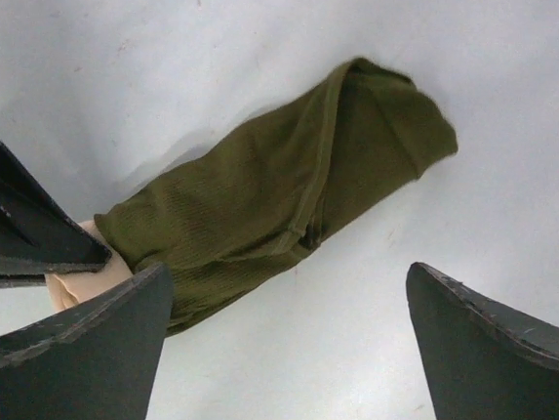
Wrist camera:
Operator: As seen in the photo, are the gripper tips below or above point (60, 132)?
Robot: Below.
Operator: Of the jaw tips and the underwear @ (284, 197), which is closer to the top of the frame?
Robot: The underwear @ (284, 197).
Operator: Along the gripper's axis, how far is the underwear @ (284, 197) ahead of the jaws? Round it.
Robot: 8 cm forward.
